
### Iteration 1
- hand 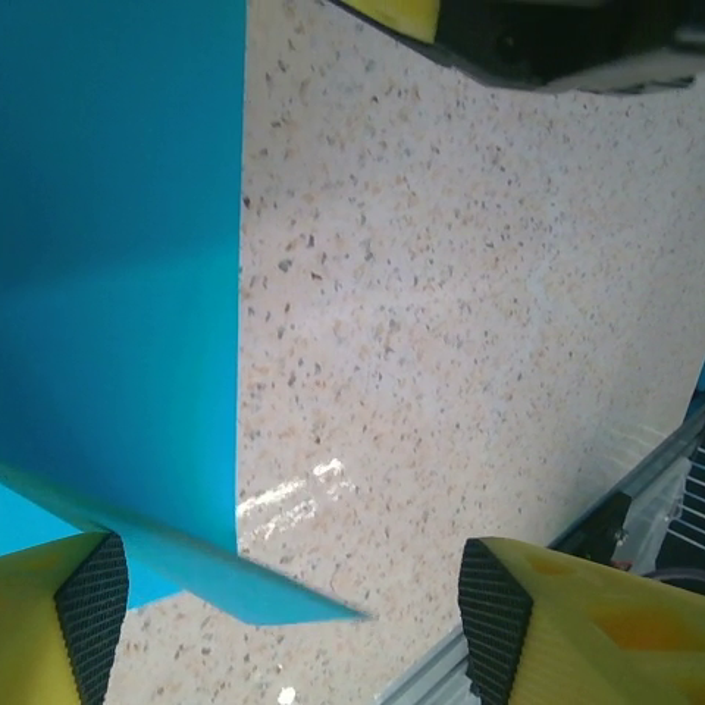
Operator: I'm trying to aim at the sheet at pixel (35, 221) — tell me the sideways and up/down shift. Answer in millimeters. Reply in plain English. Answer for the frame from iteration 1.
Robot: It needs 48 mm left and 47 mm up.

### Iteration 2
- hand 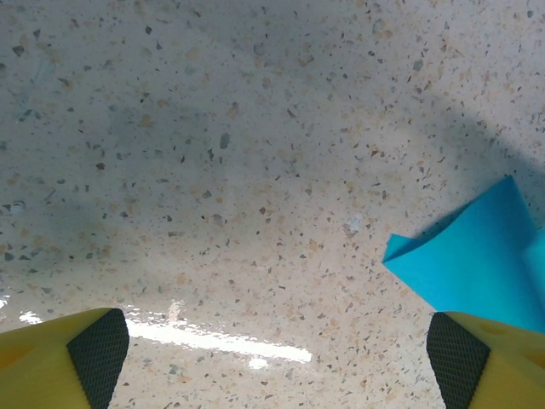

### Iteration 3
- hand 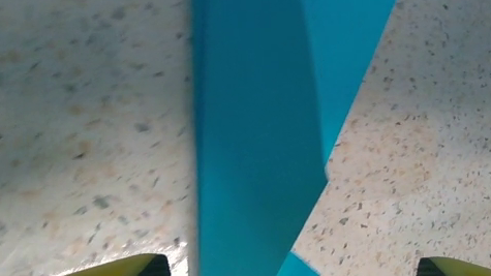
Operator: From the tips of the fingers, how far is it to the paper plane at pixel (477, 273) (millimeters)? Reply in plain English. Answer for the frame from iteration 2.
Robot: 127 mm from the fingertips.
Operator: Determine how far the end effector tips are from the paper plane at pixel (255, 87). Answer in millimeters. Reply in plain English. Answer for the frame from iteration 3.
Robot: The paper plane at pixel (255, 87) is 67 mm away.
